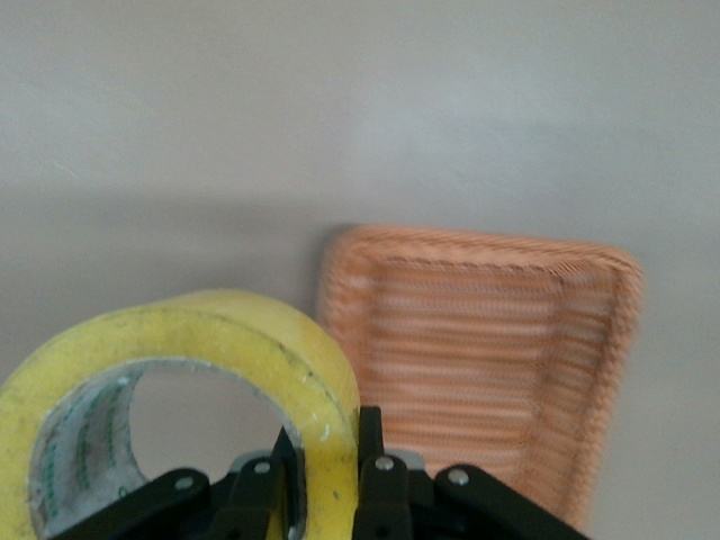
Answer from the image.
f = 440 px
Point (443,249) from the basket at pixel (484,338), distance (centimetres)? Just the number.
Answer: 10.1
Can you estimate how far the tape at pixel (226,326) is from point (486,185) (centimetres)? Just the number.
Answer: 29.5
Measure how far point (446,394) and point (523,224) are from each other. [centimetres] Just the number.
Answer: 16.9
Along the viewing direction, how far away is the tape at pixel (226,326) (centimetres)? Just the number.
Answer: 12.0
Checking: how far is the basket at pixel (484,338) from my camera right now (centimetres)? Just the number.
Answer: 39.1
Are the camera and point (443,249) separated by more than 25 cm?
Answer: Yes.
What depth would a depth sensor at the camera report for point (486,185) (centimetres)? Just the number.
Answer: 36.4
